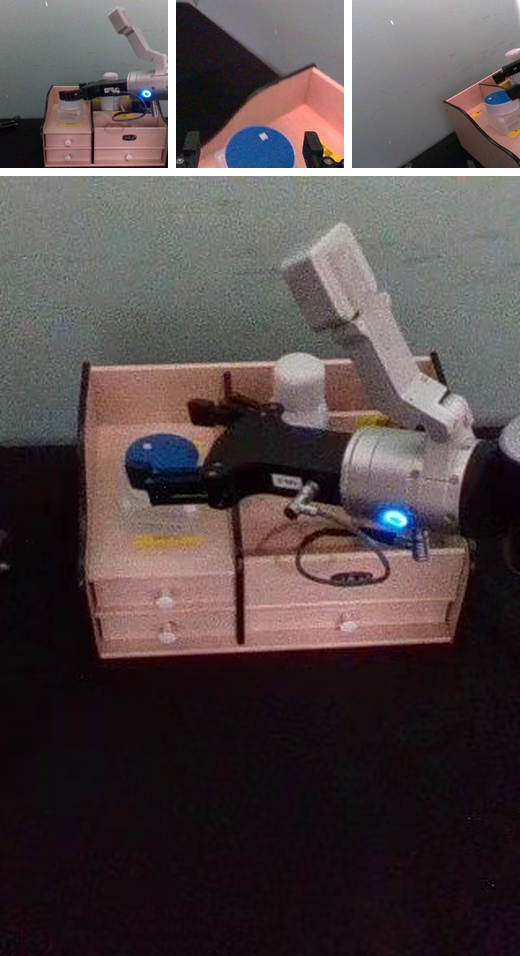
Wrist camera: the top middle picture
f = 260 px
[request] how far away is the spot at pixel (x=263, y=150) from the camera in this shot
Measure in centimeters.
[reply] around 20.3 centimeters
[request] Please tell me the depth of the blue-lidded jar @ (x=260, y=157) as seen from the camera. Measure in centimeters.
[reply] around 19.9 centimeters
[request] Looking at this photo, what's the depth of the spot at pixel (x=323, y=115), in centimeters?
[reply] around 30.1 centimeters
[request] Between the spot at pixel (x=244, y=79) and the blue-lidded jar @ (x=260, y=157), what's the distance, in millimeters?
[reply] around 295 millimeters
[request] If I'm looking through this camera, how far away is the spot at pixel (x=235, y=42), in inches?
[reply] around 22.8 inches
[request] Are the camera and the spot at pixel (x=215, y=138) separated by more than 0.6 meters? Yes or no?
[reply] no
